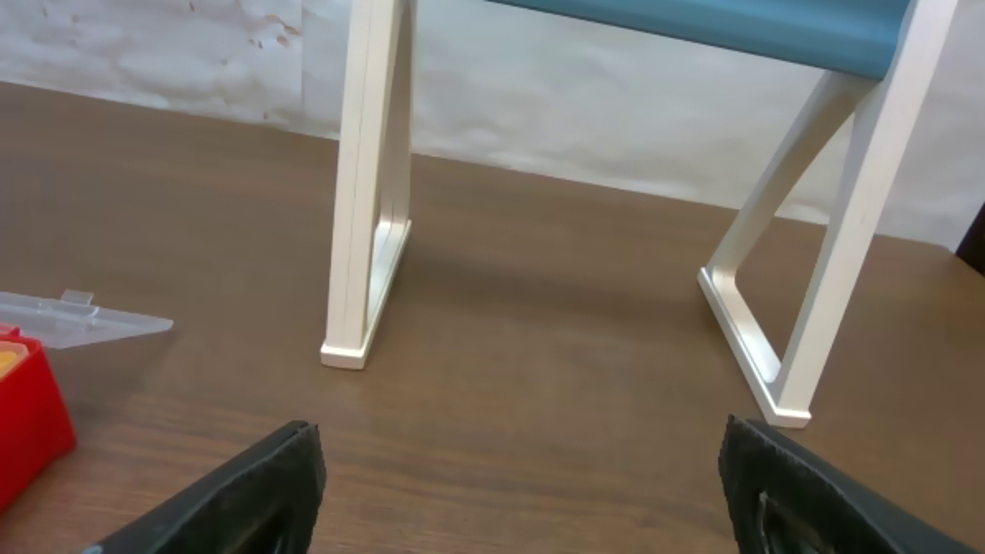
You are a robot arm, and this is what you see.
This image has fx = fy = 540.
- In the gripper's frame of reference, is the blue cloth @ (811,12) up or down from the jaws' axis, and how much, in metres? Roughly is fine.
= 0.06 up
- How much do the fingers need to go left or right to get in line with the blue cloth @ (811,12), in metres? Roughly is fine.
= 0.14 to the right
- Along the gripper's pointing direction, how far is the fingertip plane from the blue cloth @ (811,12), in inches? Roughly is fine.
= 9
